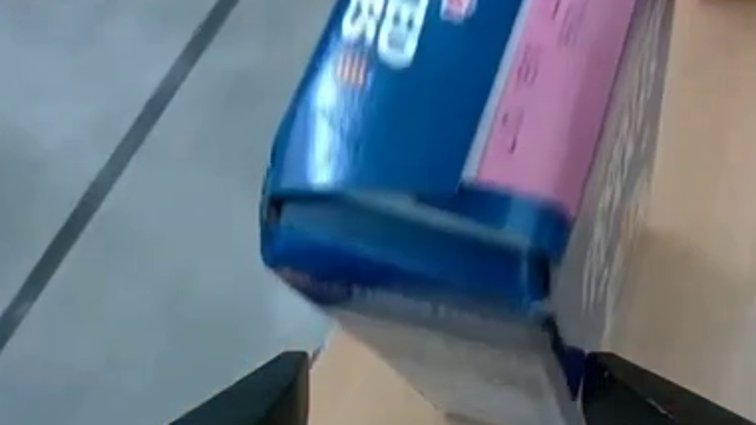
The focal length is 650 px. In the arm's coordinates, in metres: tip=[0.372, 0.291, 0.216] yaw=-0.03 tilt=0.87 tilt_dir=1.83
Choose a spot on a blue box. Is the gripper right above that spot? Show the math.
Blue box: pixel (472, 145)
Where the gripper would land: (455, 383)
Error right in the picture: about 0.015 m
Error up in the picture: about 0.011 m
Picture right, in the arm's axes = (cos(yaw), sin(yaw)) = (cos(-0.03), sin(-0.03)) = (1.000, -0.030)
Picture up, in the arm's axes = (-sin(yaw), cos(yaw)) = (0.030, 1.000)
Move = error right * picture right + error up * picture up = 0.015 * (1.000, -0.030) + 0.011 * (0.030, 1.000) = (0.015, 0.011) m
Goal = tip + move = (0.372, 0.291) + (0.015, 0.011) = (0.387, 0.302) m
Distance to move = sqrt(0.015^2 + 0.011^2) = 0.019 m
Lined up (within 0.02 m)? 0.019 < 0.02, so yes
